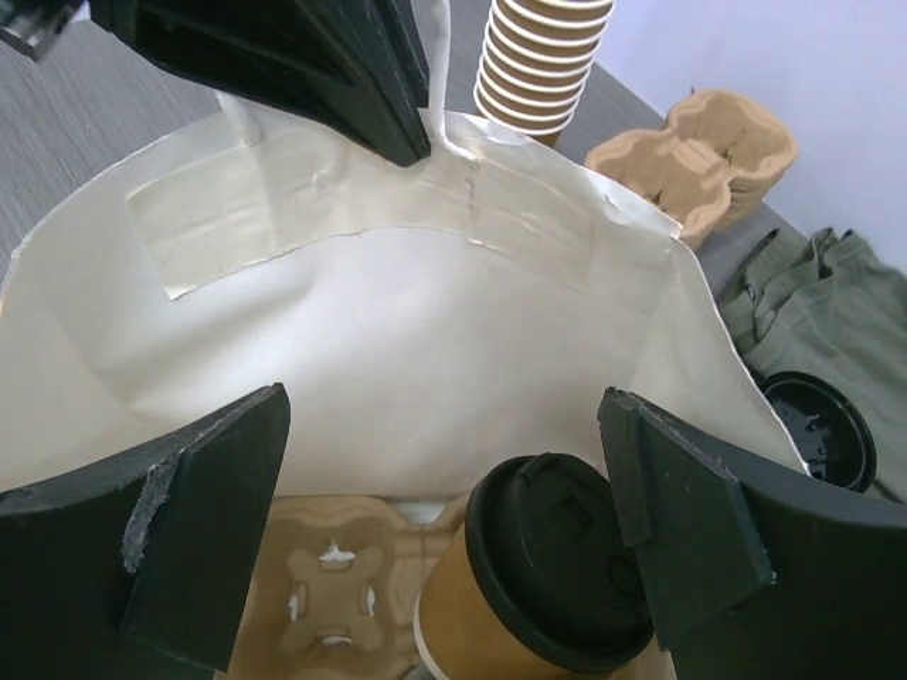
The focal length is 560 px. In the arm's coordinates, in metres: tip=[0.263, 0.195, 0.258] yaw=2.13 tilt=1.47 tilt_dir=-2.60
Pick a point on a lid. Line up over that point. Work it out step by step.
Lid: pixel (556, 570)
Where the gripper would land: (397, 559)
Error right in the picture ≈ 0.047 m
Error up in the picture ≈ -0.028 m
Picture right, in the arm's axes = (cos(yaw), sin(yaw)) = (cos(2.13), sin(2.13)) = (-0.531, 0.848)
Picture up, in the arm's axes = (-sin(yaw), cos(yaw)) = (-0.848, -0.531)
Move = error right * picture right + error up * picture up = 0.047 * (-0.531, 0.848) + (-0.028) * (-0.848, -0.531) = (-0.001, 0.055) m
Goal = tip + move = (0.263, 0.195) + (-0.001, 0.055) = (0.262, 0.250) m
Distance to move = sqrt((-0.001)^2 + 0.055^2) = 0.055 m
Lined up already (within 0.02 m)? 0.055 >= 0.02, so no
